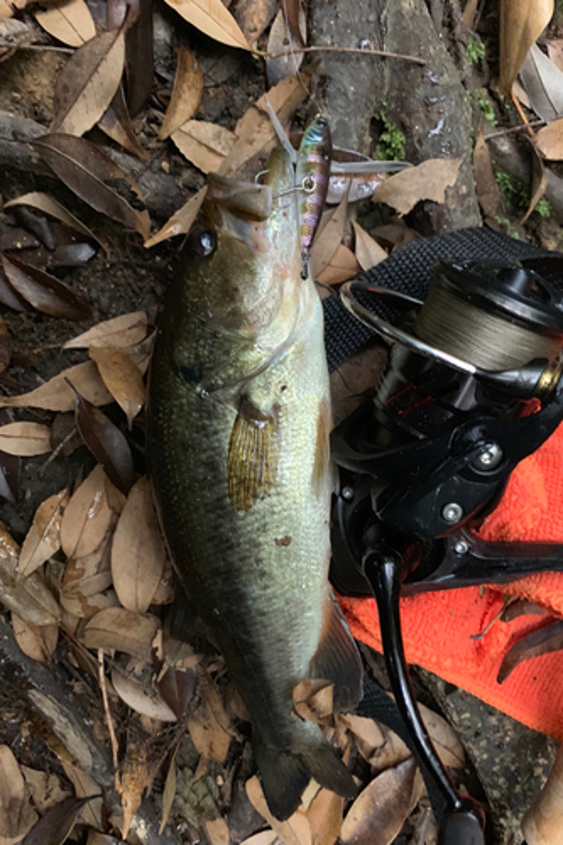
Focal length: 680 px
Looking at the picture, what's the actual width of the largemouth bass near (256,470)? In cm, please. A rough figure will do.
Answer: Roughly 7 centimeters.
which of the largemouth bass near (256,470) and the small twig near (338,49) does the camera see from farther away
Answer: The small twig is further.
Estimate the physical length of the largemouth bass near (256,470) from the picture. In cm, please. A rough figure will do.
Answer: Approximately 25 centimeters.
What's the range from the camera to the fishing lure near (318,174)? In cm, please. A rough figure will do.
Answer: Maybe 25 centimeters.
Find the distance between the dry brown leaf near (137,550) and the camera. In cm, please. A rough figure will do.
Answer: Looks like 31 centimeters.
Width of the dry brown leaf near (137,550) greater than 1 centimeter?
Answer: Yes
